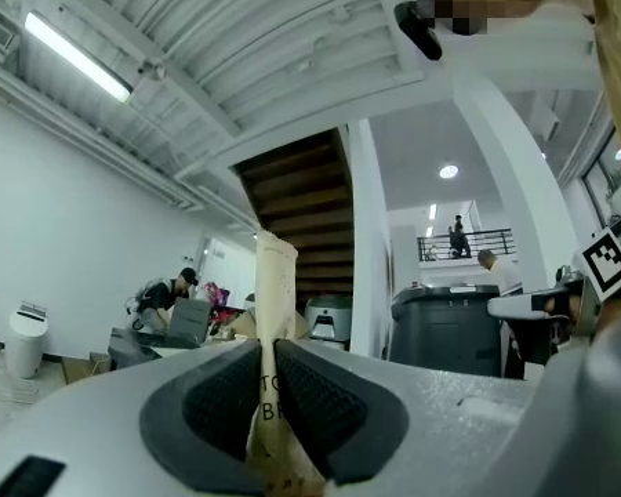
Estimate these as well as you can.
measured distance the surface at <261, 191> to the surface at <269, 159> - 0.43 metres
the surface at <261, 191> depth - 2.49 metres
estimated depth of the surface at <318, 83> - 1.52 metres
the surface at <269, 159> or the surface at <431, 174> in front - The surface at <269, 159>
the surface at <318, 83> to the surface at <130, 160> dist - 2.35 metres
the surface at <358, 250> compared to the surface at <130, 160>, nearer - The surface at <358, 250>
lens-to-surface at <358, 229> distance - 1.29 metres
